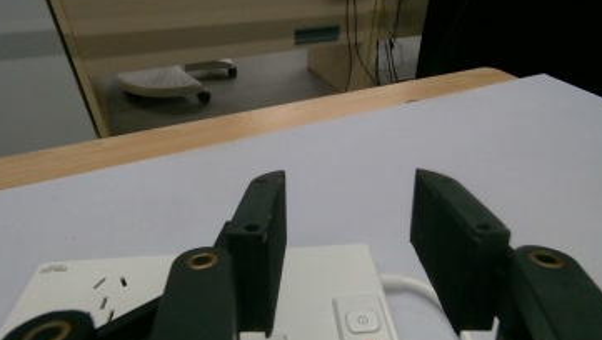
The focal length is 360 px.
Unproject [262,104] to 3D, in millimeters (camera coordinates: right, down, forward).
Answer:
(-185, -320, 1779)

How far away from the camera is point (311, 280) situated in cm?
22.6

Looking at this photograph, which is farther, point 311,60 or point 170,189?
point 311,60

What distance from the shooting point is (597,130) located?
1.464 feet

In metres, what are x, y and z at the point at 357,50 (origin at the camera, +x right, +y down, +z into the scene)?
(0.261, -0.547, 1.667)

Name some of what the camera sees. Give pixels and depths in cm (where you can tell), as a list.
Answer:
- strip (309, 312): 20.8 cm
- short white cord (411, 284)

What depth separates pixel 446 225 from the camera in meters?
0.082

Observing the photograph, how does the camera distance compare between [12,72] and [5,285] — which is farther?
[12,72]

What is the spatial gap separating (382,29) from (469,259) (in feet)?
5.676

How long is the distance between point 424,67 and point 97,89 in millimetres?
1324

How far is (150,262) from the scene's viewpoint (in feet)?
0.766

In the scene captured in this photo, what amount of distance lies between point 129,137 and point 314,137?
0.219 meters

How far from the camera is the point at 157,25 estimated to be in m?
1.259

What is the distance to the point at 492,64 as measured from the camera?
4.134ft

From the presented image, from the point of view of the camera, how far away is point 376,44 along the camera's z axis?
167.3 cm

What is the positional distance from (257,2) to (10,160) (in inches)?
45.08

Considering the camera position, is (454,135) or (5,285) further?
(454,135)

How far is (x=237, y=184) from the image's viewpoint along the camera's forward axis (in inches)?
13.42
